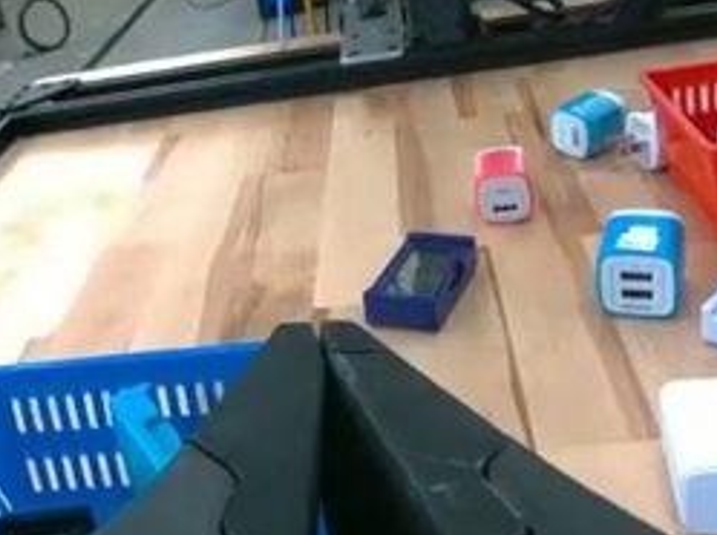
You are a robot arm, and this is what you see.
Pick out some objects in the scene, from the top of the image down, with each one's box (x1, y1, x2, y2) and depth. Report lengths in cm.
light blue plastic object: [550, 89, 628, 158], 53.0 cm
white power adapter: [625, 112, 668, 173], 51.5 cm
red and white charger: [475, 147, 533, 224], 48.3 cm
light blue plastic object: [596, 210, 685, 319], 38.1 cm
dark blue digital device: [363, 233, 478, 331], 42.7 cm

